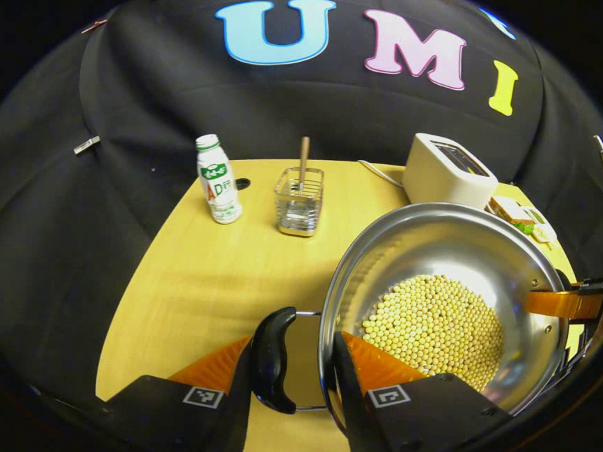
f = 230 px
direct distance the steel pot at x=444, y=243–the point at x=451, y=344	13 cm.
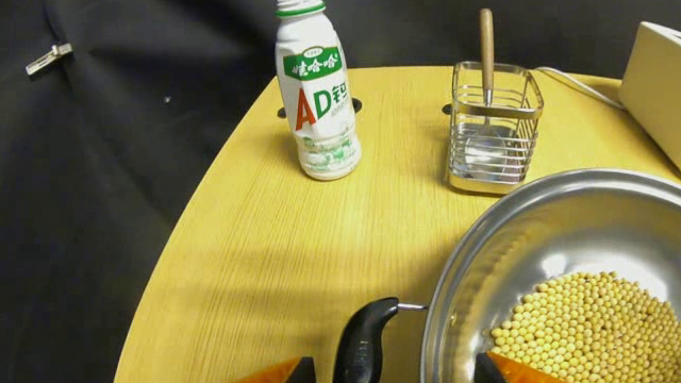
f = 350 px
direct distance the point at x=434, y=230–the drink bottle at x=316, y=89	16 cm.
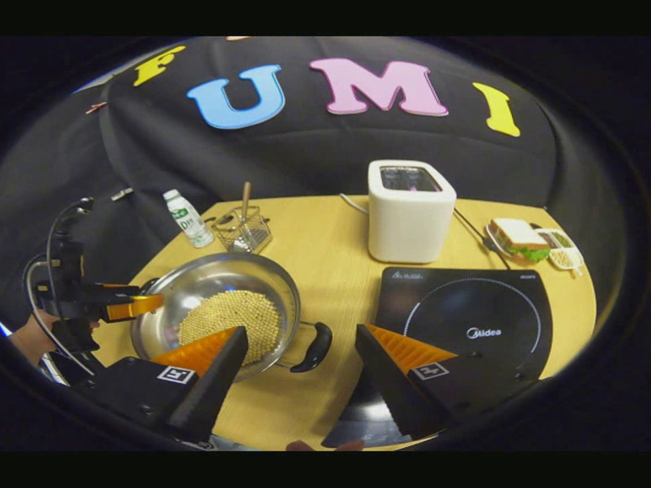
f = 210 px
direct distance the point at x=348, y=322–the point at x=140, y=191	97 cm.
